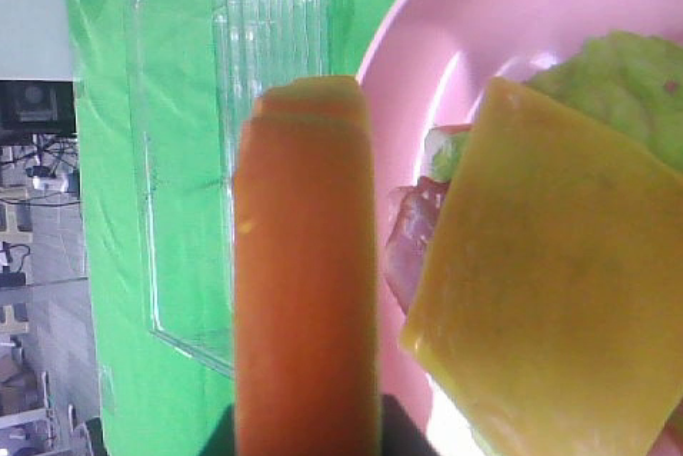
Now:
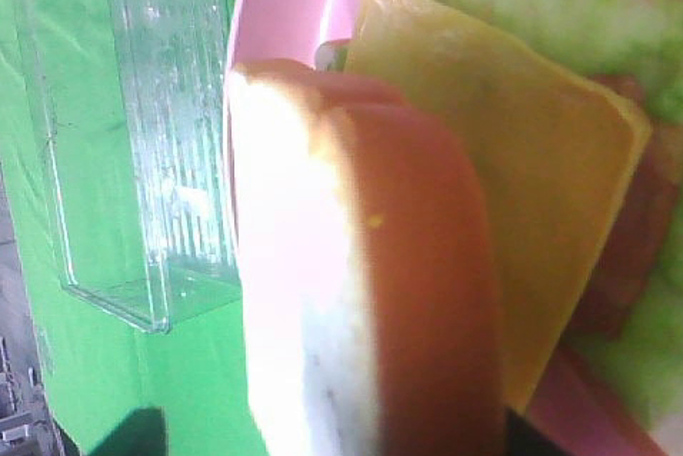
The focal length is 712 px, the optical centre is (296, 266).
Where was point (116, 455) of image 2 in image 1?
on the gripper
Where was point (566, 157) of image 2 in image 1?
[682, 255]
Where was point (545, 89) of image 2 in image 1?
[663, 193]
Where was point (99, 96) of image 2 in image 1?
[192, 156]
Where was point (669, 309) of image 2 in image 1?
out of view
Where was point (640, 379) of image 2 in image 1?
out of view
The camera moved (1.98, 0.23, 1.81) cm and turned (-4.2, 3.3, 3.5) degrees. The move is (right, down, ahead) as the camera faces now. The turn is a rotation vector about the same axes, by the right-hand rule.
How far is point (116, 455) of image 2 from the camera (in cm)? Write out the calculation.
Match in image 1: it moves with the camera, so can't triangulate
Depth ≈ 9.8 cm
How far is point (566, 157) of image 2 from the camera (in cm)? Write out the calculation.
Match in image 1: (682, 255)
Lens distortion: small
Corrected for the turn = (682, 255) rotated by (4.2, -3.3, -3.5) degrees = (629, 182)
Disparity in x = 629 − 566 = 63 px
Pixels from centre = 629 − 296 = 333 px
Depth = (focal length × move right − pixels from centre × move ahead) ÷ disparity = (712 × 1.98 − 333 × 1.81) ÷ 63 = (1409.76 − 602.73) ÷ 63 = 807.03 ÷ 63 = 12.8 cm
